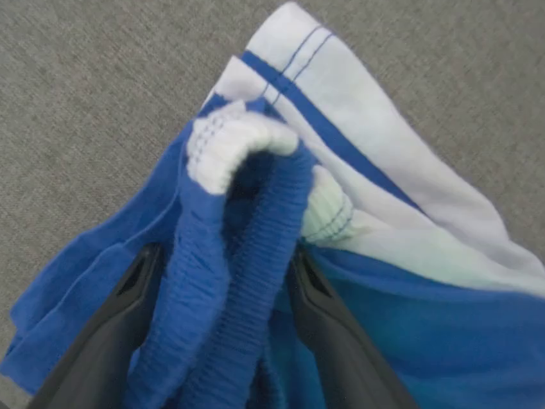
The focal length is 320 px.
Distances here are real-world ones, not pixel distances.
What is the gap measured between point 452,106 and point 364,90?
42 mm

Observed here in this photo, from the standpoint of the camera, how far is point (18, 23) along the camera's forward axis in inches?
3.86

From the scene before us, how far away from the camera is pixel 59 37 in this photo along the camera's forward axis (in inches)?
3.98

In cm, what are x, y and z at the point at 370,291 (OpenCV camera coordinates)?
(3.8, 3.4, 13.2)

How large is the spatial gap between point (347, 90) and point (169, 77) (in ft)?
0.20

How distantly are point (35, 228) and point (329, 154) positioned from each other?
0.376ft

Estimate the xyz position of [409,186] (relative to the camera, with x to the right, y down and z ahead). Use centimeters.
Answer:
(5.1, -0.7, 12.9)

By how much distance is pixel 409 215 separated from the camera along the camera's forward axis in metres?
0.13

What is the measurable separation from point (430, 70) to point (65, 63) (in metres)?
0.14

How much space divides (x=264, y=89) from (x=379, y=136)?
4.5cm

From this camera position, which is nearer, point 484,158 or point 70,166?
point 70,166

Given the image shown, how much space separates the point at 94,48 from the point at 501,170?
6.41 inches

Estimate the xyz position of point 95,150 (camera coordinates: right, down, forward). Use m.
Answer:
(-0.064, -0.020, 0.108)

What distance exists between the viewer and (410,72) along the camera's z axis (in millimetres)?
128

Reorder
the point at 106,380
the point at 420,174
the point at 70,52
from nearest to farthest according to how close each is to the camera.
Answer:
1. the point at 106,380
2. the point at 70,52
3. the point at 420,174

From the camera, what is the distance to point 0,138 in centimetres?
10.2

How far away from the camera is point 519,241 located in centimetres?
14.4

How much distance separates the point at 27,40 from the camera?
0.10m

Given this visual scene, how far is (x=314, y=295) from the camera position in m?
0.09

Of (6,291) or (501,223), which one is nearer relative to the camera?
(6,291)

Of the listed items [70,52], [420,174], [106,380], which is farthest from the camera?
[420,174]

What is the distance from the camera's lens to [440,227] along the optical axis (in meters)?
0.14

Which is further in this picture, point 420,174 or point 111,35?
point 420,174
